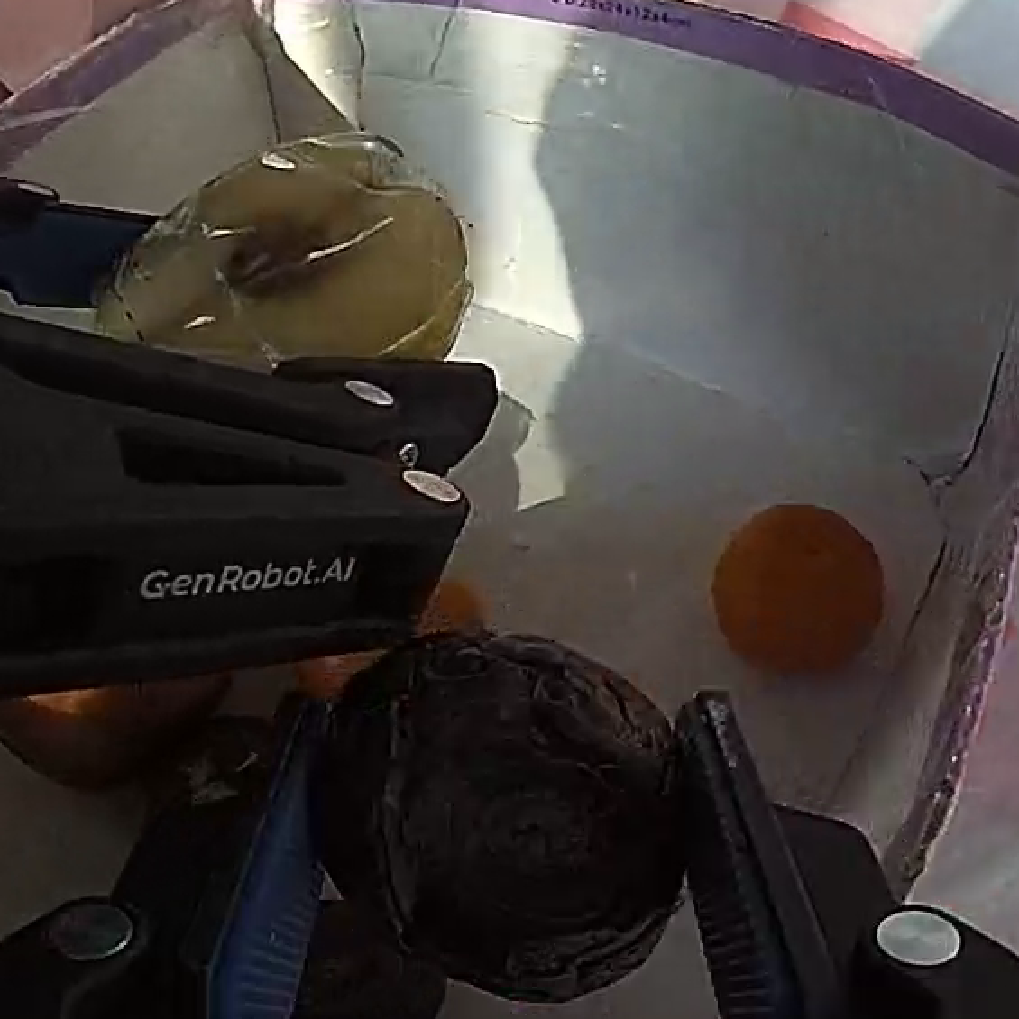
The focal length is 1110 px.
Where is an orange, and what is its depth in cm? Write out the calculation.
Position in the image: (796, 587)
Endpoints: (711, 585), (884, 597)
Apparent size = √((884 − 711)² + (597 − 585)²) = 173 px
True size ≈ 4.2 cm
Depth = focal length × true size ÷ apparent size = 1110 × 4.2 ÷ 173 = 26.9 cm
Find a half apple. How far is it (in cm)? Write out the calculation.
Position in the image: (302, 264)
Endpoints: (129, 251), (464, 243)
Apparent size = √((464 − 129)² + (251 − 243)²) = 335 px
True size ≈ 5.9 cm
Depth = focal length × true size ÷ apparent size = 1110 × 5.9 ÷ 335 = 19.5 cm
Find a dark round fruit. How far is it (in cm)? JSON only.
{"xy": [507, 816], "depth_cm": 10.6}
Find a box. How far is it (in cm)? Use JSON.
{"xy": [769, 188], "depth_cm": 27.6}
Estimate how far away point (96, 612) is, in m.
0.09
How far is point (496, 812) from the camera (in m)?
0.11
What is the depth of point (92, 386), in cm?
11.3
